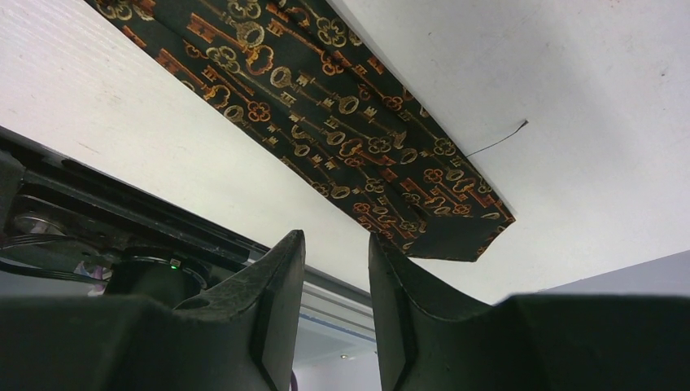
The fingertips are 5.0 cm off the table.
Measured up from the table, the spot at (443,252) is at 0.0 cm.
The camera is 13.0 cm above the table.
